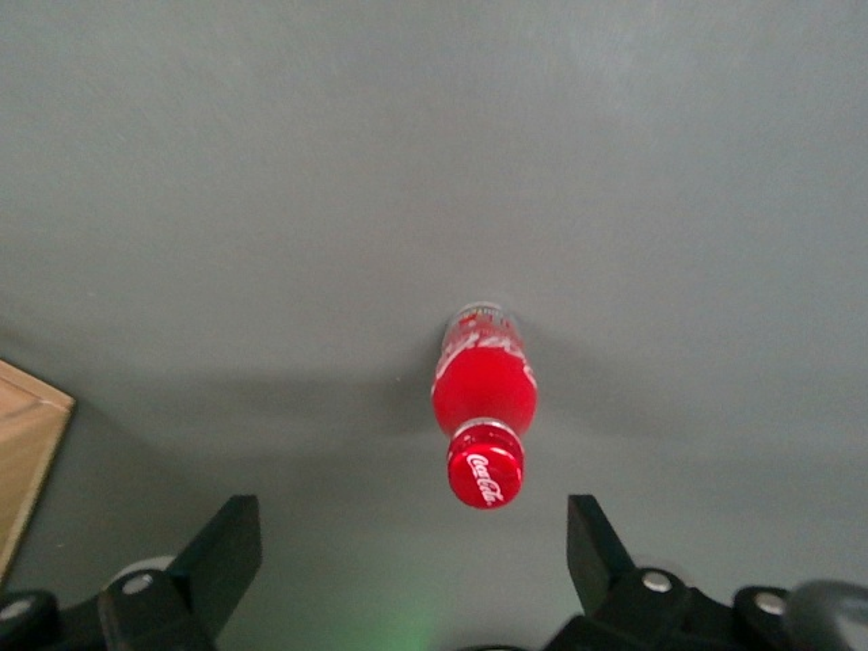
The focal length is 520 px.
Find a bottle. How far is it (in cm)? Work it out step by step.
Pixel: (483, 392)
Opposite edges: (433, 405), (535, 405)
Size in pixels = 535 - 433 = 102 px
Real size ~ 4.6 cm
Distance = focal length * real size / size in pixels = 520 * 4.6 / 102 = 23.5 cm
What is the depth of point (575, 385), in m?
0.36
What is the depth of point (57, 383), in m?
0.38
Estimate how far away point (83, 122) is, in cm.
33.4
